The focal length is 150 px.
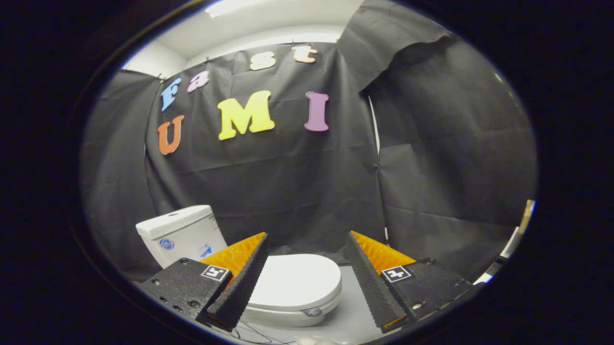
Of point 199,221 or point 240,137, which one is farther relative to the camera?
point 240,137

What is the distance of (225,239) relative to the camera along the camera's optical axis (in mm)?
1001

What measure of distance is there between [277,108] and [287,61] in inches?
20.70

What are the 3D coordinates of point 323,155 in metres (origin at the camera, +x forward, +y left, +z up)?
(1.026, -0.081, 0.146)

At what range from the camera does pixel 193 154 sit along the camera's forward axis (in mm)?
859

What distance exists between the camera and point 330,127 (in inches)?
38.73

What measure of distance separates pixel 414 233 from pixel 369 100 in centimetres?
96.0

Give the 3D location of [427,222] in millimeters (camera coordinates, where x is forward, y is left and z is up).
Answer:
(522, -532, -250)

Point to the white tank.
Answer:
[179,232]

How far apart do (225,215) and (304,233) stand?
24.89 inches

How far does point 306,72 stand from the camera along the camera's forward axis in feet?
2.96

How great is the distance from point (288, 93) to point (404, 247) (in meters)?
1.31

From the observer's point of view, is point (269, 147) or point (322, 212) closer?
point (269, 147)

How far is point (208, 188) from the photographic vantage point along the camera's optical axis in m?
0.93

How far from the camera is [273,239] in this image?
1.08 metres

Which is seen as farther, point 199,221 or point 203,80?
point 203,80

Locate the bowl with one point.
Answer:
(287, 313)

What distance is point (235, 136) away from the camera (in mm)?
896

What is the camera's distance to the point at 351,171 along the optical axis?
3.295 ft
